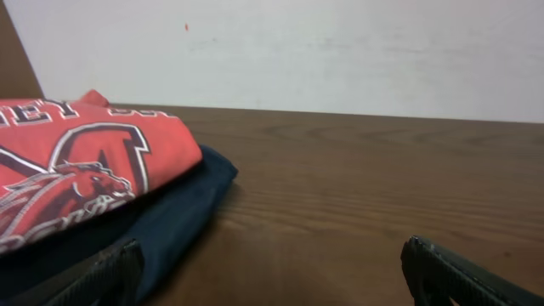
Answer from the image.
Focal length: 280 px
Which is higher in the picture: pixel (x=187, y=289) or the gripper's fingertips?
the gripper's fingertips
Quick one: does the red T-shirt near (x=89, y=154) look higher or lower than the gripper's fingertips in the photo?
higher
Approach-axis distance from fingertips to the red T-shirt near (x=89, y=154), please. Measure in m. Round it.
about 0.11 m
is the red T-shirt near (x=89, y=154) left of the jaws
yep
